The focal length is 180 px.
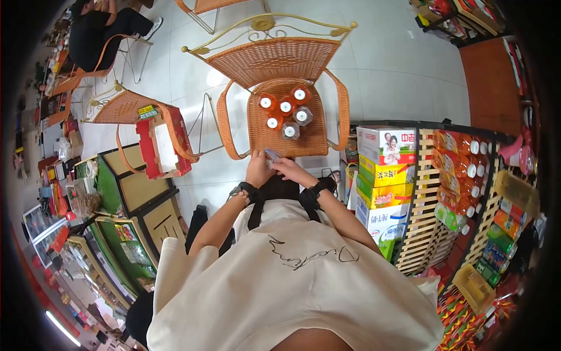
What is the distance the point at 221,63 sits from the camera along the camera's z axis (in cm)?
48.7

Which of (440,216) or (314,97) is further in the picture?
(314,97)

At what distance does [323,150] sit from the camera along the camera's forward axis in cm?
90.7

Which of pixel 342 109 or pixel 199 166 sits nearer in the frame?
pixel 342 109

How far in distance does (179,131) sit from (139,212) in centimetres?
73.8

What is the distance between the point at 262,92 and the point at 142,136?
809mm

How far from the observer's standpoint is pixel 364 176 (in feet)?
2.647

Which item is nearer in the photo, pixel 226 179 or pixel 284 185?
pixel 284 185

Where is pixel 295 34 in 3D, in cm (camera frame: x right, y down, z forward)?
(4.6, -37.2, 38.3)

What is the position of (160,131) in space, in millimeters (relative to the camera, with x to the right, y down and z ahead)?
(-769, -263, 960)

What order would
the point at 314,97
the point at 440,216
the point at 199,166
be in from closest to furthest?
the point at 440,216
the point at 314,97
the point at 199,166

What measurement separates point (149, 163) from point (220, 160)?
2.399 ft

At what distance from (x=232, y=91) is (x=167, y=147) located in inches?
24.35

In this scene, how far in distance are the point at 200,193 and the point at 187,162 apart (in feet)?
2.090

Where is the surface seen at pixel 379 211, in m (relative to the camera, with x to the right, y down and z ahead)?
(0.475, 0.188, 0.733)

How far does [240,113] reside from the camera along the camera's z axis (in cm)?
131.0

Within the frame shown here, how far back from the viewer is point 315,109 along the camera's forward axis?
0.839 meters

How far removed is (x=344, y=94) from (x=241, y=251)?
656 millimetres

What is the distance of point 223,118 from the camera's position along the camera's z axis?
69.2 cm

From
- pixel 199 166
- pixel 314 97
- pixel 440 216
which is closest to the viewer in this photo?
pixel 440 216

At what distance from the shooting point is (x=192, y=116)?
126.4cm

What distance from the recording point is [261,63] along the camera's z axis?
0.541m

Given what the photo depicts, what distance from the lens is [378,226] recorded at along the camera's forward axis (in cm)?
75.9
